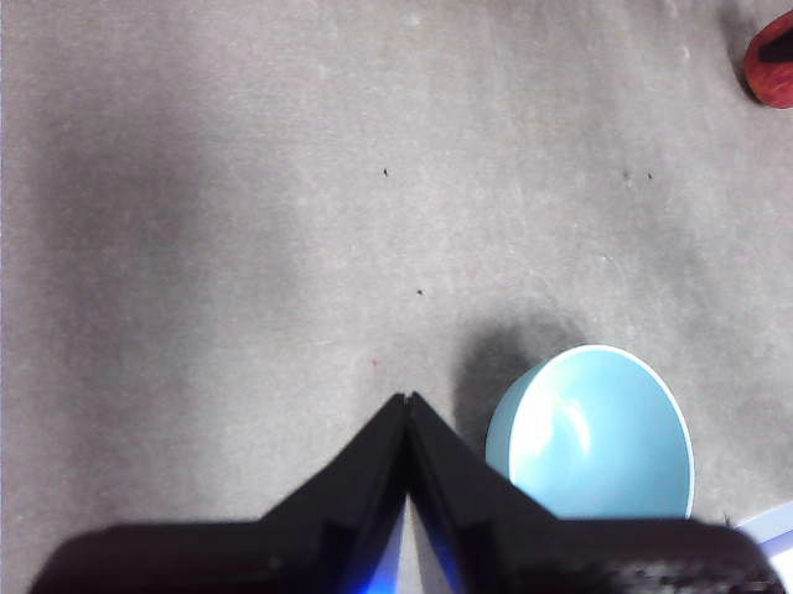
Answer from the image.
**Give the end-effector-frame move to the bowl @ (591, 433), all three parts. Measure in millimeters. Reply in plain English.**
To land the fingertips on the bowl @ (591, 433), translate the gripper 114 mm right, 130 mm down and 192 mm forward.

